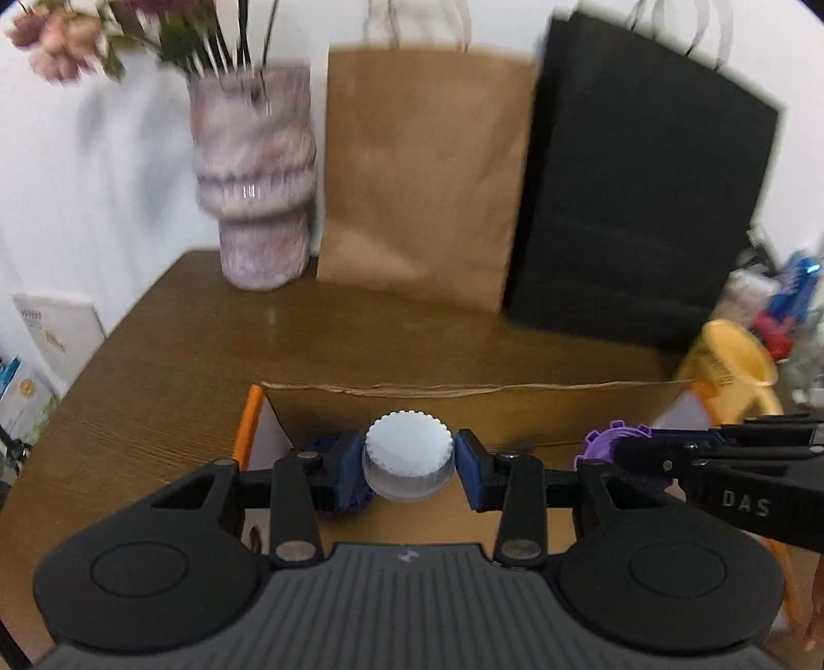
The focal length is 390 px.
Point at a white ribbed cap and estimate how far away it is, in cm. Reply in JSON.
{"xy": [407, 454], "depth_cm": 13.0}
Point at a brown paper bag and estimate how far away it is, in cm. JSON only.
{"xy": [427, 131], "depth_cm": 32.4}
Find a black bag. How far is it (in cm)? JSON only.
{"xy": [648, 159], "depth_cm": 26.7}
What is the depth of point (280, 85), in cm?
26.8
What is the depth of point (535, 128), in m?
0.306
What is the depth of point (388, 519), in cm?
23.0
